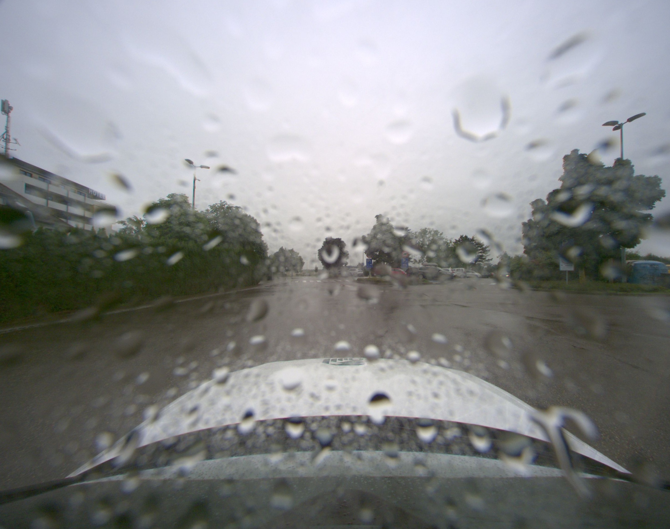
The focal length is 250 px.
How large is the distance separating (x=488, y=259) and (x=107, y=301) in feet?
255

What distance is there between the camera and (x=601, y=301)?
32.0 feet

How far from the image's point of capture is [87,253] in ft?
29.6

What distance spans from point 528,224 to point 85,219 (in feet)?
268

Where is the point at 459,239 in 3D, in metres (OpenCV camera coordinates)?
(34.51, -6.61, 72.11)

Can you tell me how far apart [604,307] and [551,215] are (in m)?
8.26

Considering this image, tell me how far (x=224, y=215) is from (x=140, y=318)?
16.5 meters

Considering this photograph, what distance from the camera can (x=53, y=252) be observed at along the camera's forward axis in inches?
318

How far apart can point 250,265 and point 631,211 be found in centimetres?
2367

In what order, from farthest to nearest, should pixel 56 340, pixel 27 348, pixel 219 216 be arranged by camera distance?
pixel 219 216 > pixel 56 340 > pixel 27 348

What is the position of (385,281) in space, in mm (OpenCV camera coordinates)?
(4113, 1615, 22661)

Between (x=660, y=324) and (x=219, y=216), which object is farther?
(x=219, y=216)

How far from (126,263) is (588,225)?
22.1 meters

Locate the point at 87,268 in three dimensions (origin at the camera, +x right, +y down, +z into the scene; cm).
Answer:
(-905, 20, 899)

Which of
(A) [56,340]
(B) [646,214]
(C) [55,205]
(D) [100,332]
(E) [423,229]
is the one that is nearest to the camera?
(A) [56,340]

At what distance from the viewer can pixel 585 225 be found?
1316cm

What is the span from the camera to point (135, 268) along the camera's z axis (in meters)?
10.8

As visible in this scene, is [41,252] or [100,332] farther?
[100,332]

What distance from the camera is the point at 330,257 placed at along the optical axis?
44.0m

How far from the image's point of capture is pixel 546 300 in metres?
10.4

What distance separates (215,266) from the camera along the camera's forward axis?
16.3m

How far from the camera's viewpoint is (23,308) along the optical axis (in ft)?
24.1

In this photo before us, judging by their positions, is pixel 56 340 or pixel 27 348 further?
pixel 56 340
